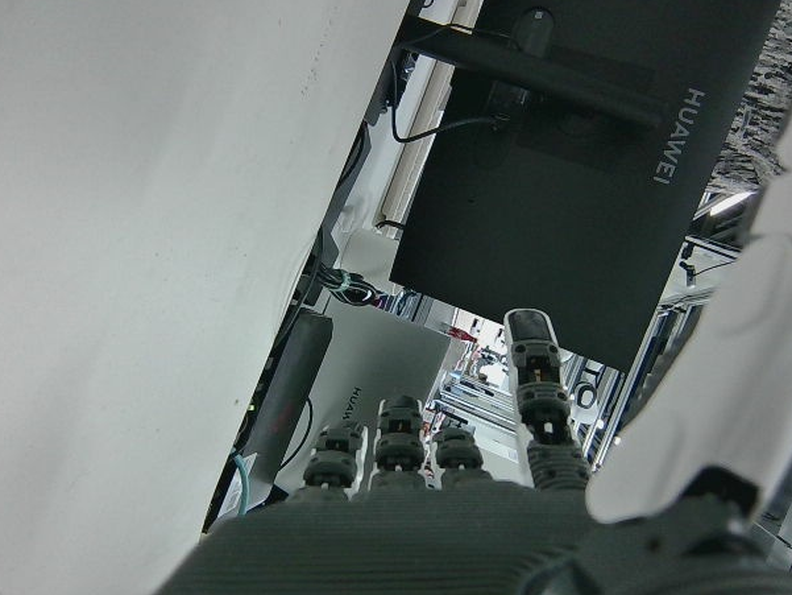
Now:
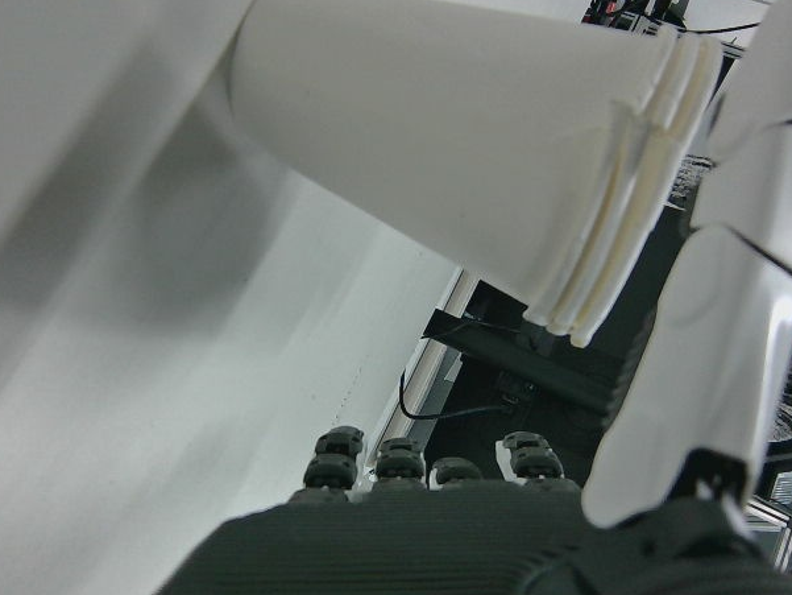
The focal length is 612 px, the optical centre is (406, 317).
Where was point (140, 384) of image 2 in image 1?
out of view
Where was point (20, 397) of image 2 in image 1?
out of view
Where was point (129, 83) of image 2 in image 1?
out of view
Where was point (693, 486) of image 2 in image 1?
on the gripper
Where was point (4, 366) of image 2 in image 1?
out of view
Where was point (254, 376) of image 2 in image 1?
out of view
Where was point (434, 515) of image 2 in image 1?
on the gripper
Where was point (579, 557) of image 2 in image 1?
on the gripper
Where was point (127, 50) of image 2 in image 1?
out of view
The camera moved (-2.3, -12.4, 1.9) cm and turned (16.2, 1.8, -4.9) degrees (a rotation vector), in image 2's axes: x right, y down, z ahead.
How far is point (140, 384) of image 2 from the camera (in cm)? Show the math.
Match in image 1: out of view, so can't triangulate
Depth by eye ≈ 19.0 cm
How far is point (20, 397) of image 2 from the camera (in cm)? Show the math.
Match in image 1: out of view, so can't triangulate
Depth by eye ≈ 14.7 cm
